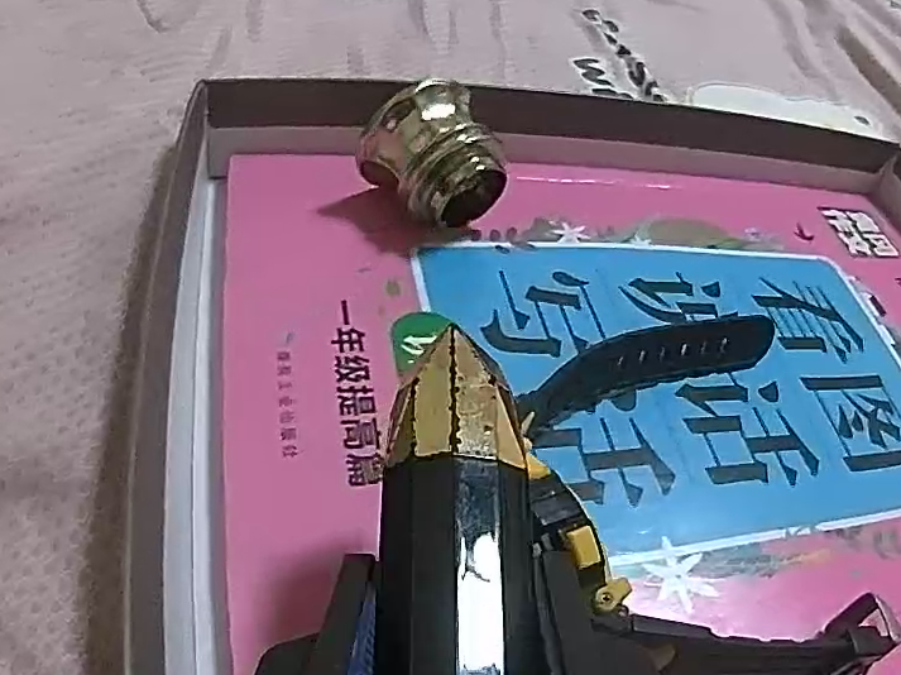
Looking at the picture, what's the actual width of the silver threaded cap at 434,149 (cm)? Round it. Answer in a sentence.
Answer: Measured across, the silver threaded cap at 434,149 comes to 5 centimetres.
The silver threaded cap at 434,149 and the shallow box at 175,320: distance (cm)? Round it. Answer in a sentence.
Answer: The silver threaded cap at 434,149 and the shallow box at 175,320 sit about 9 centimetres from each other.
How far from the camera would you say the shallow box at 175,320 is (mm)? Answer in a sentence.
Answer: In this image, the depth of the shallow box at 175,320 is roughly 186 millimetres.
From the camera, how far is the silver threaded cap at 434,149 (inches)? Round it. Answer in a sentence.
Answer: Seen from the camera, the silver threaded cap at 434,149 lies at a depth of 9 inches.
